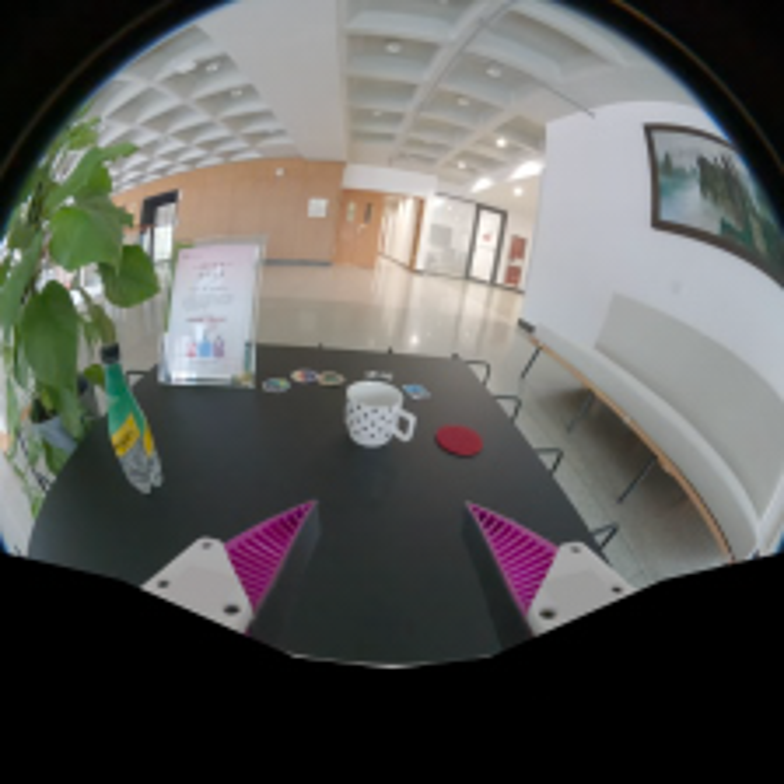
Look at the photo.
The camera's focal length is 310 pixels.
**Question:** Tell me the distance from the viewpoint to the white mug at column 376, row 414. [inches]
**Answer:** 18.2 in.

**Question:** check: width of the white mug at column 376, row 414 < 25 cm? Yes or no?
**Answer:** Yes.

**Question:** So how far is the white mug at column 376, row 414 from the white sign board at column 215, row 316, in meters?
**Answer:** 0.422 m.

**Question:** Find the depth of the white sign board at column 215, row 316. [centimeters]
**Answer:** 56.8 cm.

